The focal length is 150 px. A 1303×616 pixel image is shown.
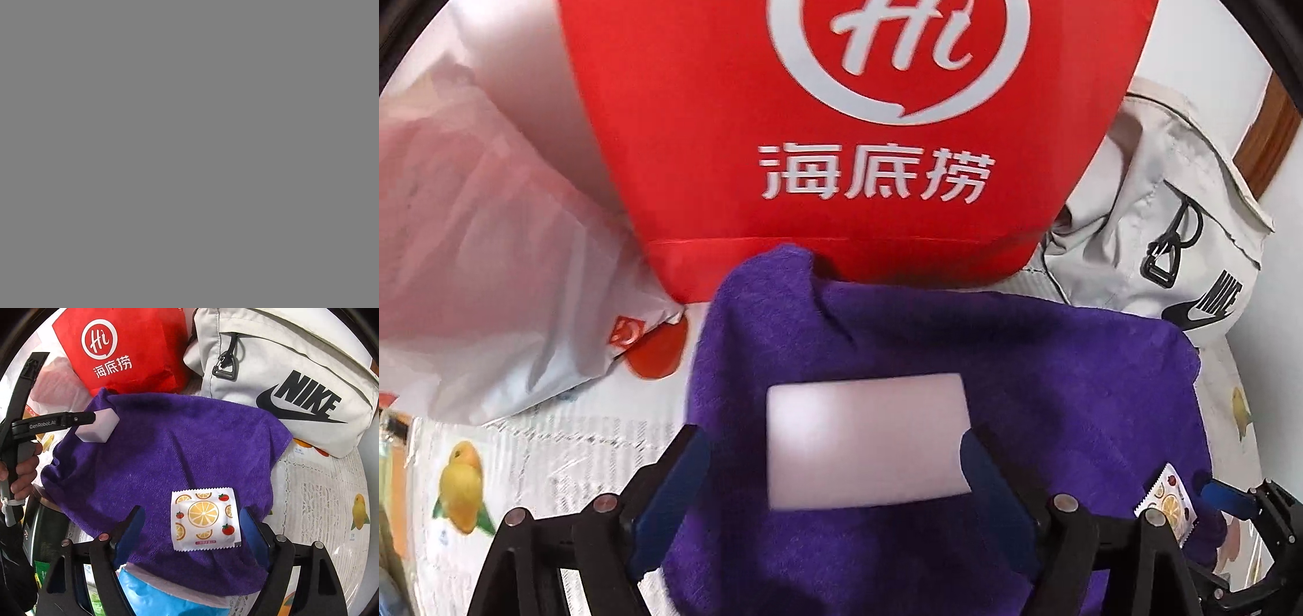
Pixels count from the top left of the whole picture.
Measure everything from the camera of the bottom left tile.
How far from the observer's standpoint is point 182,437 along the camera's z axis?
0.624ft

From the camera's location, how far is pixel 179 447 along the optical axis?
183 millimetres

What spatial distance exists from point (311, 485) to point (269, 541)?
5.47 inches

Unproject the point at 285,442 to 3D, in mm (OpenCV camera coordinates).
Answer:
(108, -31, 144)

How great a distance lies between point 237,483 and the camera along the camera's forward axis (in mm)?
150

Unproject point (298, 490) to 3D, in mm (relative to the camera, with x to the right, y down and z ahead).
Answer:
(133, 27, 146)

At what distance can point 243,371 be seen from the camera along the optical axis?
0.447 ft

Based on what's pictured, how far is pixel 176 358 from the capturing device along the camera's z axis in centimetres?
18.5

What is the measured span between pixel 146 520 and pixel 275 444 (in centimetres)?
16.5

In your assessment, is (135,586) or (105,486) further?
(105,486)

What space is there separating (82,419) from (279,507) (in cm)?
26.9

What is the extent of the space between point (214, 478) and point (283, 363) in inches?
6.25

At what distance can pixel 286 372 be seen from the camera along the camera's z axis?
0.363 feet

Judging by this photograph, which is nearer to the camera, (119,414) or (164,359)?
(164,359)

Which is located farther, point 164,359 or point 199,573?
point 164,359

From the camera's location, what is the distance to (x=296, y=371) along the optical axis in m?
0.10

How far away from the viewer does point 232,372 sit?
0.468 feet
